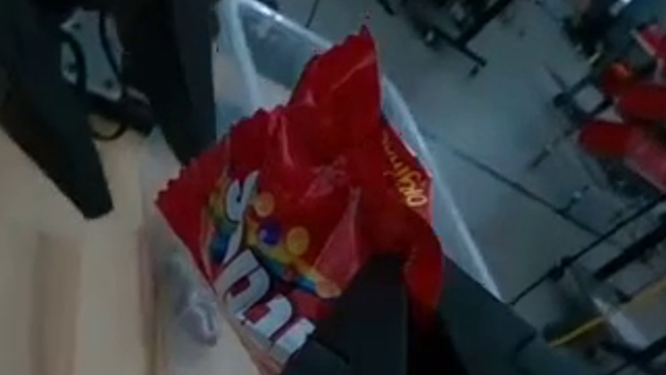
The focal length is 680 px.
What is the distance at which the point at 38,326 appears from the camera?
1.252 feet

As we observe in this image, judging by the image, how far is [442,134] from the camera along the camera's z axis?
370.6 cm

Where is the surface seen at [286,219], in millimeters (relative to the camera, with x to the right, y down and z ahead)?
(-8, 5, 115)

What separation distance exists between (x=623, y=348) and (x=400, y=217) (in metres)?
3.30

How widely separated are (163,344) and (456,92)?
4.11 meters

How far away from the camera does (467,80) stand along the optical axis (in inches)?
187.31

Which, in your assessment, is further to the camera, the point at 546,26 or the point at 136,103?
the point at 546,26

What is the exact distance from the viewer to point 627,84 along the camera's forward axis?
14.000ft

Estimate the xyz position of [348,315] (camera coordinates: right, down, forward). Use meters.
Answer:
(0.002, 0.015, 0.081)

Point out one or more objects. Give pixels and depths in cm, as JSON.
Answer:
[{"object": "red candy packet", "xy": [300, 236], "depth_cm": 11.4}]

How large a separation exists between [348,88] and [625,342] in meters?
3.32

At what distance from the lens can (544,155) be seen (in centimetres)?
475.3

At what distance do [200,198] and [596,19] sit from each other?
213.55 inches

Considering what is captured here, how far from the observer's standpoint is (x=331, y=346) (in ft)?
0.24

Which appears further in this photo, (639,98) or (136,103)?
(639,98)

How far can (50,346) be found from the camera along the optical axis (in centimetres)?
37.9

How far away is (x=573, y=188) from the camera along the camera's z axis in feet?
15.19

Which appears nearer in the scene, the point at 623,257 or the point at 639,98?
the point at 623,257
